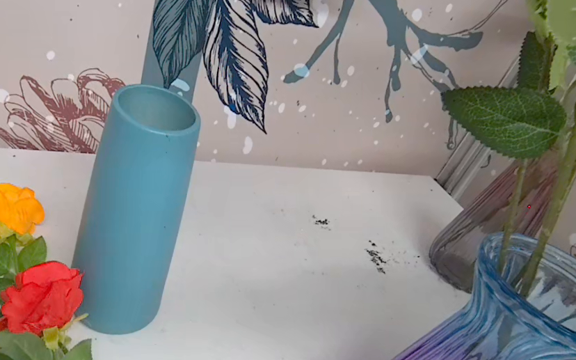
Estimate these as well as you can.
The z-distance from the camera to the spot at pixel column 300, row 295 is 60 cm.
From the viewpoint of this photo, the spot at pixel column 22, row 135 is 62 cm away.
Of the spot at pixel column 307, row 219 and the spot at pixel column 159, row 141, the shallower in depth is the spot at pixel column 159, row 141.
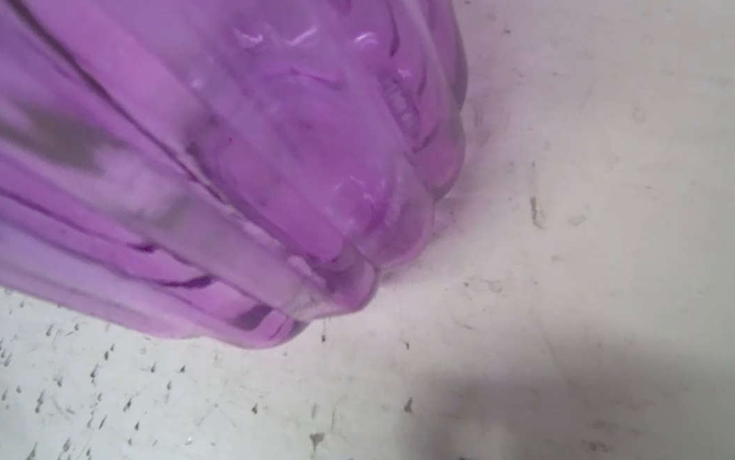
The z-distance from the camera to the spot at pixel column 615, row 347 is 11 cm.
From the viewpoint of this photo, the spot at pixel column 136, row 435 is 14 cm away.
